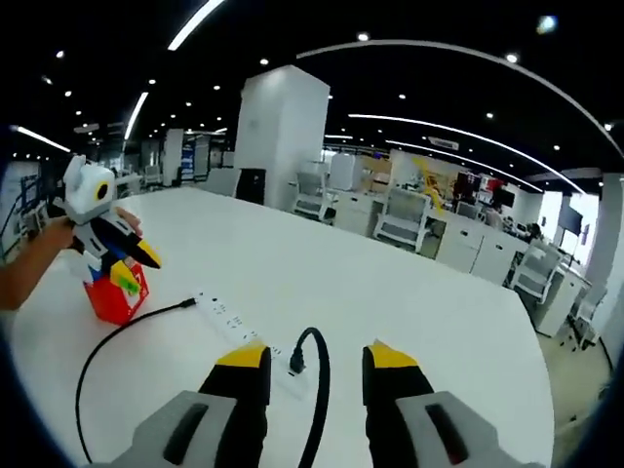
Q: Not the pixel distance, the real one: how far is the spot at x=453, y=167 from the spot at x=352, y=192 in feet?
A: Roughly 14.3 feet
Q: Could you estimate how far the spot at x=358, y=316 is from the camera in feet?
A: Roughly 1.1 feet
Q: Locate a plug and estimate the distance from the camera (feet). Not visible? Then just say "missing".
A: x=295, y=363, 0.7 feet
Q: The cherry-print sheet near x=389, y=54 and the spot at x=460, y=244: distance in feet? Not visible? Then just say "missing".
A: missing
